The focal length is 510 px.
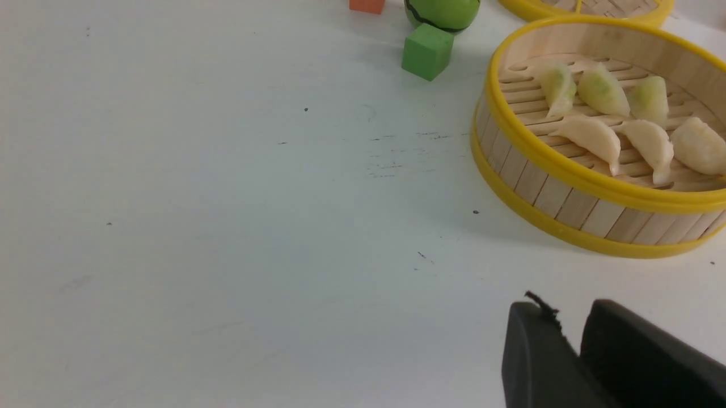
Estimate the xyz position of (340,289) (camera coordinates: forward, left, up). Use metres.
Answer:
(0.342, 0.017, -0.053)

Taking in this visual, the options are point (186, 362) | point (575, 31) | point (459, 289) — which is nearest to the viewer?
point (186, 362)

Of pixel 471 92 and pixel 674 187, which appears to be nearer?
pixel 674 187

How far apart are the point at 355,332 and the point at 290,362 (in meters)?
0.04

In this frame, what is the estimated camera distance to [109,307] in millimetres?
322

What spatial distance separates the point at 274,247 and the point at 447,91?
23.4 cm

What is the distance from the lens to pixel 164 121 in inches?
17.04

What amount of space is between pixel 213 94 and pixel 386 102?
6.11 inches

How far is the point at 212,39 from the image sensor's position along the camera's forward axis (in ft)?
1.67

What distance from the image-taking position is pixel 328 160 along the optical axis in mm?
417

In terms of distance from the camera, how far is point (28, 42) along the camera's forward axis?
0.49m

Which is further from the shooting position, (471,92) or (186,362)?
(471,92)

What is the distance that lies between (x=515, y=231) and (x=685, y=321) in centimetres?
12.4

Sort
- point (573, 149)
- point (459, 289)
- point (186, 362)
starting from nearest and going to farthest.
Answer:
1. point (186, 362)
2. point (459, 289)
3. point (573, 149)

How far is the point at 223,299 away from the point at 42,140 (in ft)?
0.70

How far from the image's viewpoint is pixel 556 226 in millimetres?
377

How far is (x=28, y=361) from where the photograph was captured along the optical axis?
0.976 feet

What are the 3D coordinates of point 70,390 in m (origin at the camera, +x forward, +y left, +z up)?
(0.289, 0.166, -0.102)

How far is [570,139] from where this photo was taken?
402 mm

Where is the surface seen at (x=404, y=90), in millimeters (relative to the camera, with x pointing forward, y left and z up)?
(482, -36, 113)

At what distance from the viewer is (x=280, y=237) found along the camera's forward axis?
0.37 meters

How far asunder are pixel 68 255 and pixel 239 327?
0.424ft

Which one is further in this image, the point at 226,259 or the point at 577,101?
the point at 577,101
